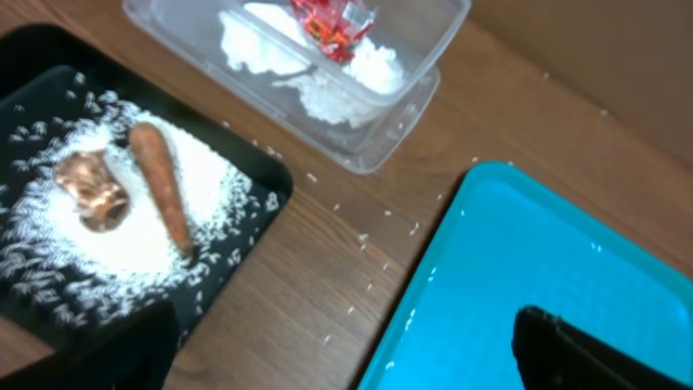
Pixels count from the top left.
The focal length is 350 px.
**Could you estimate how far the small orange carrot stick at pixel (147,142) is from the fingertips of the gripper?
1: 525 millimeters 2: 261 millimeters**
2

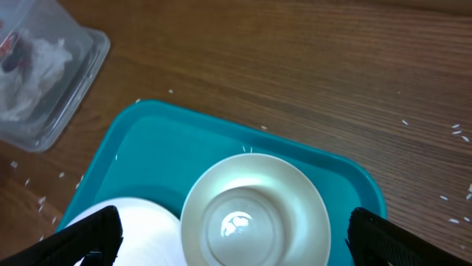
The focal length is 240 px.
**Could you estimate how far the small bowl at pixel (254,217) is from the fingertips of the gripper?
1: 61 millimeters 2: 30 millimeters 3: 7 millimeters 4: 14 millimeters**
1

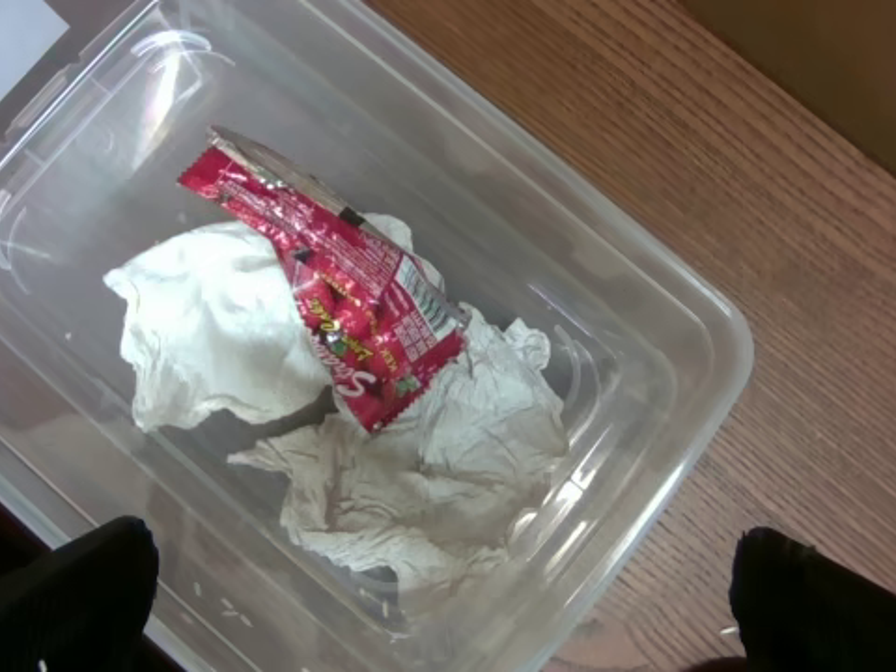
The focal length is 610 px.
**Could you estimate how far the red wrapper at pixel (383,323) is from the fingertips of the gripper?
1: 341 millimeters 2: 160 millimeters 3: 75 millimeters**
2

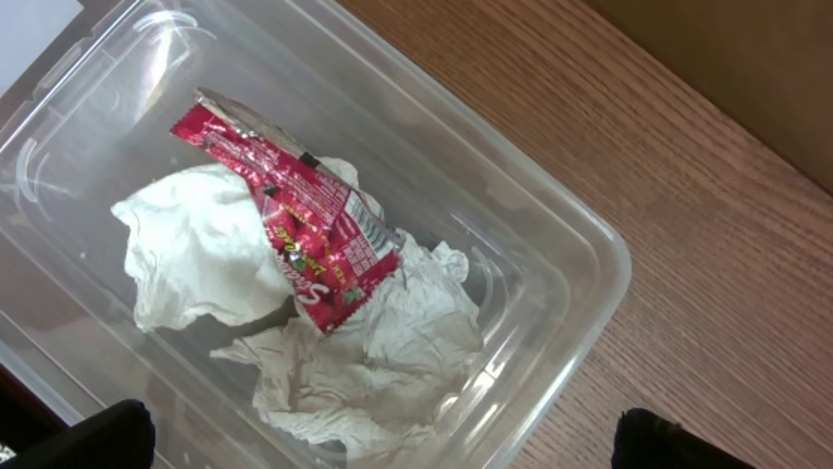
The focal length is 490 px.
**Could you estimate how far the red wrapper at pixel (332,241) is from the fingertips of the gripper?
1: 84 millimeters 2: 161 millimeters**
2

